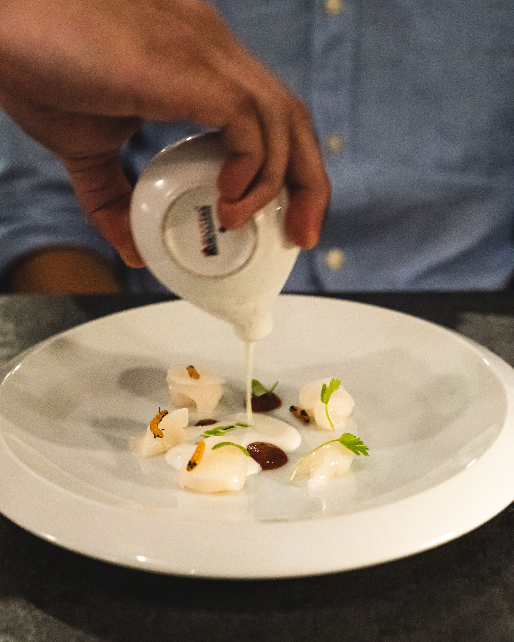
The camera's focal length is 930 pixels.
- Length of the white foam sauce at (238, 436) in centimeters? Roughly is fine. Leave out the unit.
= 7
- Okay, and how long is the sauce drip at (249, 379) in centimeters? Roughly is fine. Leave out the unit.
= 4
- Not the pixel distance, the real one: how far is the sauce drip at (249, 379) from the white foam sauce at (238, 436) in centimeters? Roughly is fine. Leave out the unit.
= 3
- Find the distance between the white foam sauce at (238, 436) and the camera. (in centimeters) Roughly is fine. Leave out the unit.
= 49
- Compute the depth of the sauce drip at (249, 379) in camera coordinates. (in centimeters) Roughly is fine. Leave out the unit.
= 50
